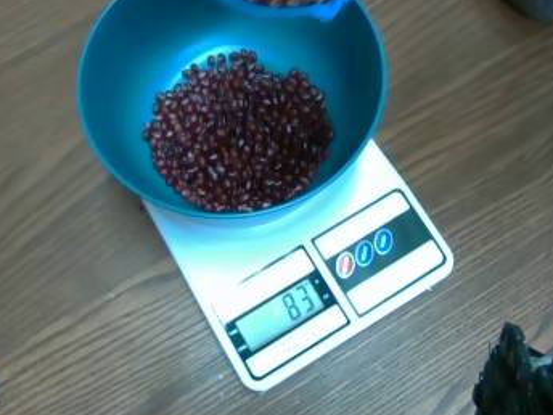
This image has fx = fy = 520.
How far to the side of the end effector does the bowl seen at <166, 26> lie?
Left 49 mm
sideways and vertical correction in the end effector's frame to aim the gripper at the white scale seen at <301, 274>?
Right 35 mm, down 122 mm
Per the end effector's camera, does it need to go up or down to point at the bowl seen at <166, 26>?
Up
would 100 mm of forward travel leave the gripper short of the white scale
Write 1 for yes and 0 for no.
1
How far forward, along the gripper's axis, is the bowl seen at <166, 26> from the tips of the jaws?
Approx. 267 mm
